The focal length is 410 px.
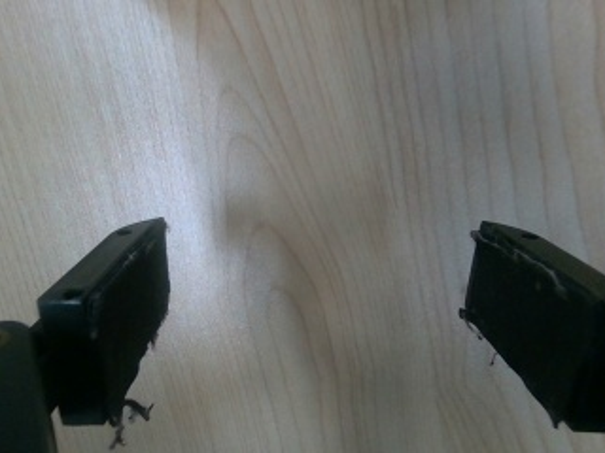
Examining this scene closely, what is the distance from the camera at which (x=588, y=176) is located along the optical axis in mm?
135

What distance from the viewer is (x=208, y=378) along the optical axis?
0.14 m

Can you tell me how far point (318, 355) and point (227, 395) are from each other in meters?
0.04

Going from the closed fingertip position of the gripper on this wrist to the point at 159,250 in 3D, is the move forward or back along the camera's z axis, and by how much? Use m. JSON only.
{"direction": "back", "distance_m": 0.022}

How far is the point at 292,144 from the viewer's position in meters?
0.13

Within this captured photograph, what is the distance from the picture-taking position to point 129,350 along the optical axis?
0.07 m

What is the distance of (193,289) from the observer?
0.14 m

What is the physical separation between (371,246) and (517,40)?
0.08 metres

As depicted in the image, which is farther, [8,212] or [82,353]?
[8,212]

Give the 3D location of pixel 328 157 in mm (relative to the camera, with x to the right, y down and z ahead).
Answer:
(8, -22, 132)

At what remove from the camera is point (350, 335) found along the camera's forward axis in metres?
0.14

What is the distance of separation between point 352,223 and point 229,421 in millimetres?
81

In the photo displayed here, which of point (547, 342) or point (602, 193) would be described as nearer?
point (547, 342)

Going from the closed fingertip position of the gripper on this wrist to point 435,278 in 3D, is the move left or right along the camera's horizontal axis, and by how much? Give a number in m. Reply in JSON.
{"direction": "right", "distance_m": 0.042}

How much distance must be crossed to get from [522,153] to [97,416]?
13.5 cm

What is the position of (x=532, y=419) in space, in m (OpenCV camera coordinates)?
(0.079, 0.067, 0.145)

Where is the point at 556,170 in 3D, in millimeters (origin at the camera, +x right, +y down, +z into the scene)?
(80, -18, 134)

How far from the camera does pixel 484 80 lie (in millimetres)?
130

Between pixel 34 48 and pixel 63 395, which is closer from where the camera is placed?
pixel 63 395

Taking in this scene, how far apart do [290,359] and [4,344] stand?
0.309 feet

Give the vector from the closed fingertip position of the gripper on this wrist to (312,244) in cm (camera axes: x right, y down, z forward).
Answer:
(0.1, -0.1, 2.3)

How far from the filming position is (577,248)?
0.451 ft

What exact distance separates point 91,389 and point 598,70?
0.16 m

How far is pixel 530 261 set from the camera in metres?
0.08

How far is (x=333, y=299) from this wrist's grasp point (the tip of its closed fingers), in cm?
3.2
